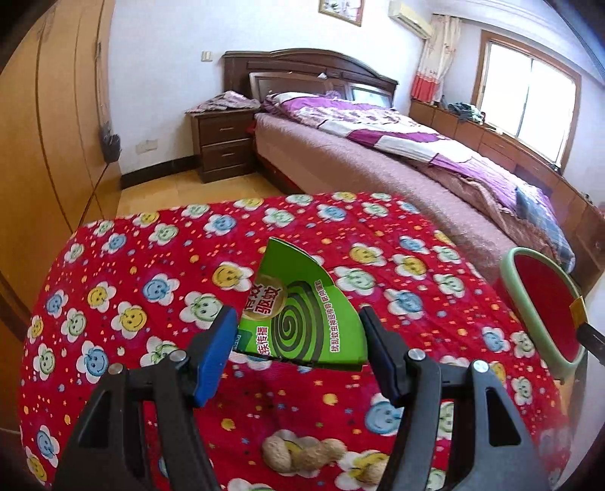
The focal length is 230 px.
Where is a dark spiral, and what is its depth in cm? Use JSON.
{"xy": [297, 331], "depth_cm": 10.9}
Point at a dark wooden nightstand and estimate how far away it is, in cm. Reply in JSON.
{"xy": [221, 140], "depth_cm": 140.5}
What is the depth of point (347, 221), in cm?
30.0
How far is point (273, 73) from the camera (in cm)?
147.8
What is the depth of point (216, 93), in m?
1.427
